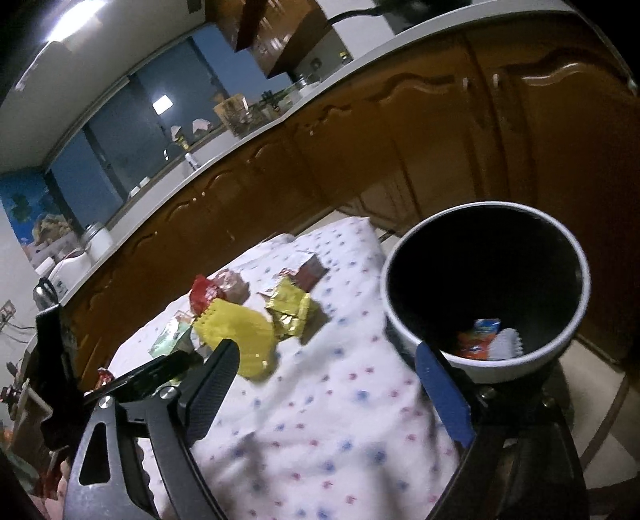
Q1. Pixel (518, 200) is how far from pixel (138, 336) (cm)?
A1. 104.1 cm

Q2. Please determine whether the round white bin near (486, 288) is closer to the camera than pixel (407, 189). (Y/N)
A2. Y

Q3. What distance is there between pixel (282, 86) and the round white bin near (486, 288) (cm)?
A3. 232.3 cm

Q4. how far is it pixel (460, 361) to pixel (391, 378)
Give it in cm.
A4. 6.3 cm

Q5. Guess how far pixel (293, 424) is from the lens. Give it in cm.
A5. 18.1 cm

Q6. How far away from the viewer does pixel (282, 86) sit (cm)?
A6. 172.7 cm

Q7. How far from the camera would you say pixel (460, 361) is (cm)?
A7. 13.3 cm

